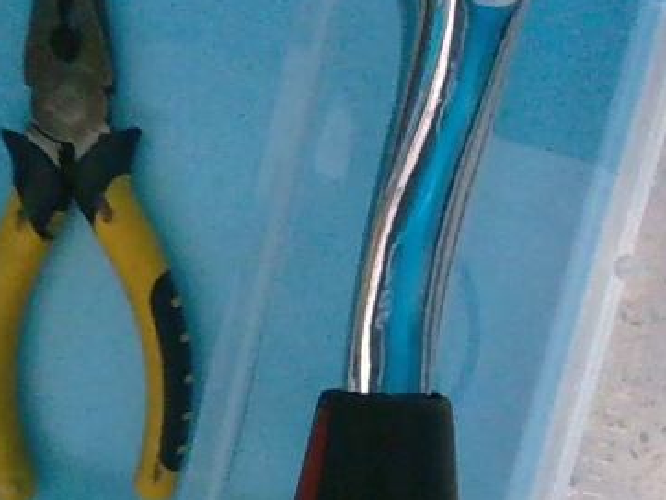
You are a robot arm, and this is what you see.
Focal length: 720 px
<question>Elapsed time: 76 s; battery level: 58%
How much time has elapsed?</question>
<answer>The elapsed time is 76 seconds.</answer>
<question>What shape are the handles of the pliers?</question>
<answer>Long and curved outward</answer>
<question>Depth reading at the chrome ratchet at 413,215 in centimetres? Tell me briefly.</question>
<answer>8.7 cm, roughly.</answer>
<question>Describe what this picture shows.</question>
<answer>It is a close-up view from above of two hand tools against a blue background, with the pale edge of a plastic container on the right.</answer>
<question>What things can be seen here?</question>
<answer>A pair of pliers, a shiny metal tool with a dark grip, and a clear plastic container on a blue background.</answer>
<question>is the spot at pixel 516,278 closer than 40 cm to the camera
Write 1 for yes and 0 for no.</question>
<answer>1</answer>
<question>If I'm looking through this camera, how far away is the spot at pixel 400,166 in centimetres? Answer in a sentence.</question>
<answer>It's about 8.6 cm away.</answer>
<question>Is it the spot at pixel 361,440 or the spot at pixel 188,232 that's closer to the camera? Answer in a sentence.</question>
<answer>The spot at pixel 361,440 is the nearer one.</answer>
